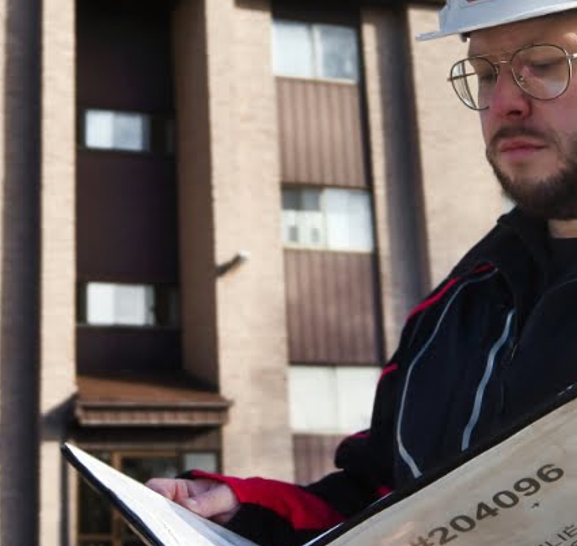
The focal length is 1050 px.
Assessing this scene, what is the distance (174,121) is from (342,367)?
6154 mm

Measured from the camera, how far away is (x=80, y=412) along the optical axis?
17862mm

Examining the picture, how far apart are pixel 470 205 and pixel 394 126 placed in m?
2.33

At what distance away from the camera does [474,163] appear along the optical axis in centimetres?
2190

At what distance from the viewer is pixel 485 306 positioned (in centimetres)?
242

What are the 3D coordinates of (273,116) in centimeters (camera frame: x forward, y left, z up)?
(2119, 30, 319)

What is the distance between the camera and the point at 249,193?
2059cm

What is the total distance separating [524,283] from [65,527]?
1670 centimetres

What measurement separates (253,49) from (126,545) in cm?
998

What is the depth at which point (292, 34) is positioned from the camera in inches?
861

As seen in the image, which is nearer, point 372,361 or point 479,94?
point 479,94

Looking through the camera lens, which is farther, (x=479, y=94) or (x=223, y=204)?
(x=223, y=204)

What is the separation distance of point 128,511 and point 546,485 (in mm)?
838

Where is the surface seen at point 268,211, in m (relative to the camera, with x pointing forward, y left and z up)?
(20.62, 0.40, 1.22)

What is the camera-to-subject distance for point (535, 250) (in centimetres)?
239

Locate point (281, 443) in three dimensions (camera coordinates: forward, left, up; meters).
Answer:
(19.45, 0.12, -3.14)

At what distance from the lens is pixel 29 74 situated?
19872 millimetres

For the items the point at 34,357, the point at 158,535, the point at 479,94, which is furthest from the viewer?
the point at 34,357

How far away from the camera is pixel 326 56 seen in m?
22.1

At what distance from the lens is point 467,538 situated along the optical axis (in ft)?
4.92

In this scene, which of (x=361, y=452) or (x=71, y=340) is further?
(x=71, y=340)

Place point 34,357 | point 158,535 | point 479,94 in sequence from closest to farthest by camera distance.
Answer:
point 158,535 → point 479,94 → point 34,357

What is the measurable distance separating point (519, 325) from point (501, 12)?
0.66 m
